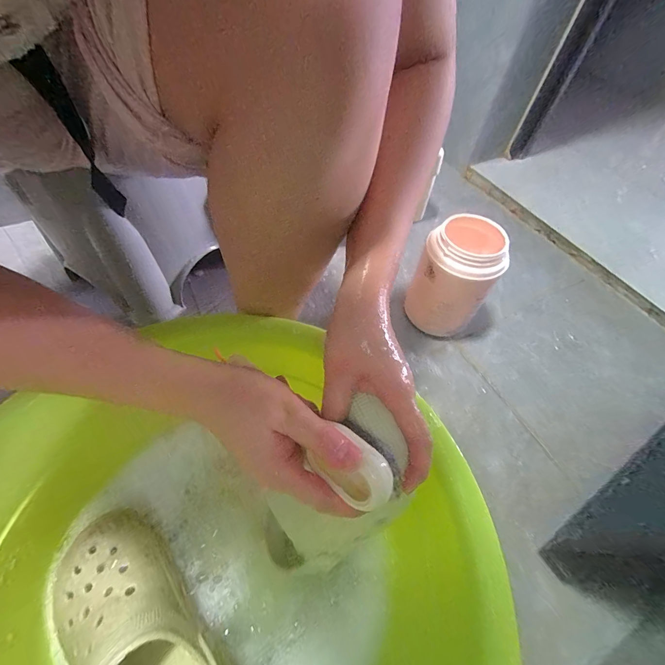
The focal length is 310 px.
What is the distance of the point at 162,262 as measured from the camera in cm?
52.5

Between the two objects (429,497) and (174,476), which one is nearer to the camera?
(429,497)

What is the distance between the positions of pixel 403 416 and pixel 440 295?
11.95 inches

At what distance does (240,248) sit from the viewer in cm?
29.0

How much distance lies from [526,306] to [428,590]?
21.51 inches

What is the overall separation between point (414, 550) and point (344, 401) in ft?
0.613

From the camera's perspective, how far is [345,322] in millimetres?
245

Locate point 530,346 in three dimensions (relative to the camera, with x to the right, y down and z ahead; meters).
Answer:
(0.371, 0.027, 0.579)

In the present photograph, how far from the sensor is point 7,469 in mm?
290

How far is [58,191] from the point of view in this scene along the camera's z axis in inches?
16.51

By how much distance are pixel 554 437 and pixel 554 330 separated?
21.8 cm

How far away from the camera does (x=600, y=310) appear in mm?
615

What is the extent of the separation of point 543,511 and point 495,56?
2.893 ft

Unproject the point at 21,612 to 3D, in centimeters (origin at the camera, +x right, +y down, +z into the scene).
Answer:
(-29.1, 26.2, 28.9)

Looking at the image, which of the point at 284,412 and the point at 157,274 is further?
the point at 157,274

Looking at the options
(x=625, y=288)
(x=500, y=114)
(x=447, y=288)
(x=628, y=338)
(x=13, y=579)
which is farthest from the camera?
(x=500, y=114)

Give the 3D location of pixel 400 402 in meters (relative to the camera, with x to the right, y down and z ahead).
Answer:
(0.051, 0.053, 0.232)

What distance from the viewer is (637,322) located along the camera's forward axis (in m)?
0.606

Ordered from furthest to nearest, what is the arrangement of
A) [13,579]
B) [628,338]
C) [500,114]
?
[500,114] > [628,338] > [13,579]

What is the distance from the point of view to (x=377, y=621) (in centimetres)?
31.3

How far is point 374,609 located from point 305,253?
36.5cm

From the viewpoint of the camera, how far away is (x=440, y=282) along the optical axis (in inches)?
18.27

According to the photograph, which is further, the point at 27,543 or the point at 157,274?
the point at 157,274
